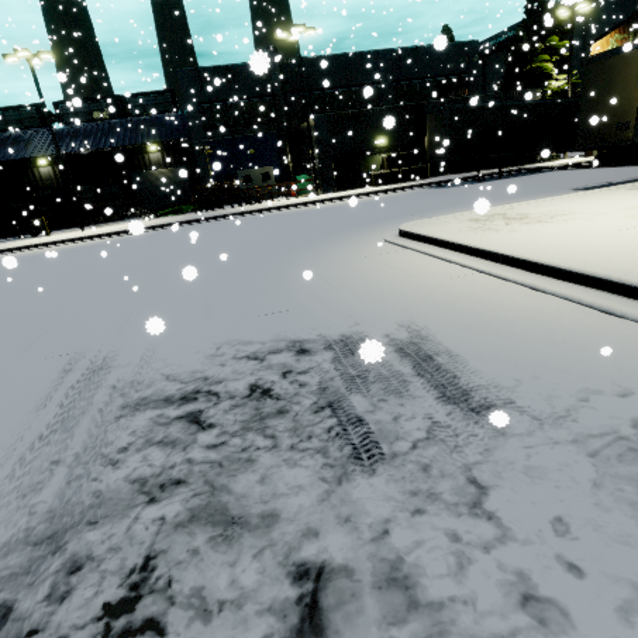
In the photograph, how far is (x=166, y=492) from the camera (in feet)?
10.5

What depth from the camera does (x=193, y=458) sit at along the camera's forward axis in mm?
3544

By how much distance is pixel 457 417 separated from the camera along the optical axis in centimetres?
358

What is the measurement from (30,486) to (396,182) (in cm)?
3097

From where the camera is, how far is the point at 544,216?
10.6 meters

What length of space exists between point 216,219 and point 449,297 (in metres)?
21.8

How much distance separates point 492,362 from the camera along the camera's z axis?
4.41m

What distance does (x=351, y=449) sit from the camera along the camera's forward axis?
336 cm

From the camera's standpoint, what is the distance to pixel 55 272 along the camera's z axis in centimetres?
1491

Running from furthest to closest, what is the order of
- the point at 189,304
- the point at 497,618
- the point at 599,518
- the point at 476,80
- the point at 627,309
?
the point at 476,80 → the point at 189,304 → the point at 627,309 → the point at 599,518 → the point at 497,618

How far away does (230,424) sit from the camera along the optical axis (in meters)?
3.98

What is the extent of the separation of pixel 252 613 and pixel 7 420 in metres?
3.88

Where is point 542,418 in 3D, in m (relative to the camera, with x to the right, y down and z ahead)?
(1.72, 0.77, 3.42)

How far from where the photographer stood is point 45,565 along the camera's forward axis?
2.68 metres

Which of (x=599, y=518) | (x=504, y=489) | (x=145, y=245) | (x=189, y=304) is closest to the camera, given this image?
(x=599, y=518)

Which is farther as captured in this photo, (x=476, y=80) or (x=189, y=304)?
(x=476, y=80)

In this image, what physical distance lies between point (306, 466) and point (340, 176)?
30.5 metres

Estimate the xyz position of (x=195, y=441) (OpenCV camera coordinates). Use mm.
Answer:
(-1044, 1040, 3770)

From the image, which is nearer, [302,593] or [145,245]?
[302,593]

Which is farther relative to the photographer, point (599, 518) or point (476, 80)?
point (476, 80)

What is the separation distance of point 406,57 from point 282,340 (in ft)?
131

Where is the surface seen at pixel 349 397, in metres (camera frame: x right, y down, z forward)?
(0.29, 0.74, 4.14)

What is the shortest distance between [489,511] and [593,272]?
4.45 meters
